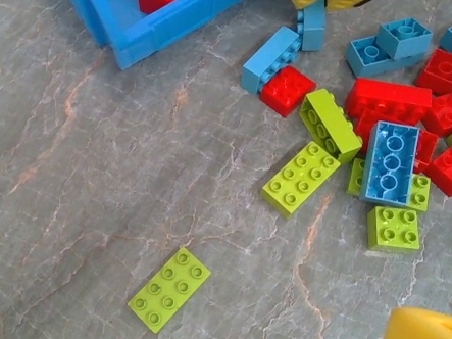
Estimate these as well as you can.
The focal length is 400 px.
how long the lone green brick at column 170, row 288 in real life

2.5 in

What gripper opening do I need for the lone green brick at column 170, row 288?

1.3 in

